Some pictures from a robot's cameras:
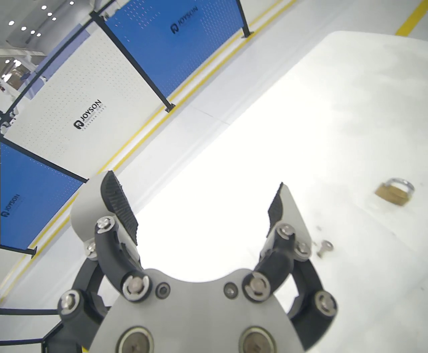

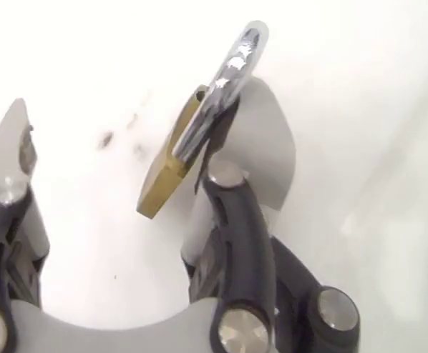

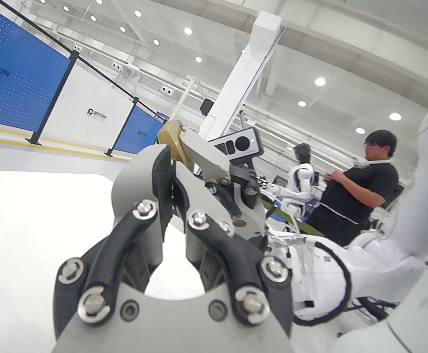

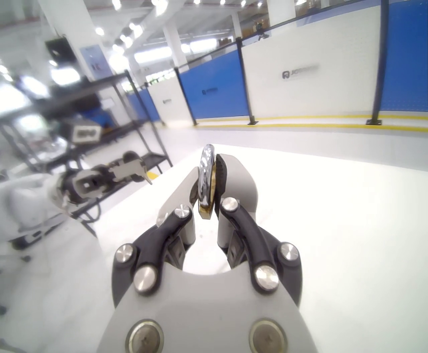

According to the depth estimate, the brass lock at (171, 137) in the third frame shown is 0.16 m from the camera.
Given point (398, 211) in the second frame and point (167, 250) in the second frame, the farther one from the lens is point (167, 250) in the second frame.
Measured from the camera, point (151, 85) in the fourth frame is 3.80 m away.
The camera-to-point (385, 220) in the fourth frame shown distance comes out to 0.27 m.
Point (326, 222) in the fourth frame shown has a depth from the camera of 0.31 m.
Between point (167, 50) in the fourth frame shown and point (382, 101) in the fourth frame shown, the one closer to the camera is point (382, 101) in the fourth frame shown.
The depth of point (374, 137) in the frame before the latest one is 1.71 m.
